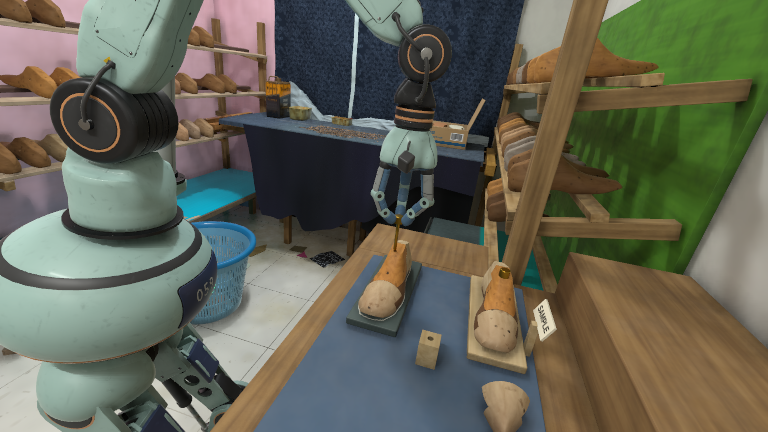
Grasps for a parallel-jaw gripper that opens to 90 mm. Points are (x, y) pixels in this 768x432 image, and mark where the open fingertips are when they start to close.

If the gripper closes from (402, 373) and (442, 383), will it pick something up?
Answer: No

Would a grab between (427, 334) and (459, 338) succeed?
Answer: No

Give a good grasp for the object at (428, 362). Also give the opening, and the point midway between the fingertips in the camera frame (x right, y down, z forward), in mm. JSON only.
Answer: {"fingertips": [[410, 350], [444, 360]], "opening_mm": 49, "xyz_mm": [62, 200, 485]}

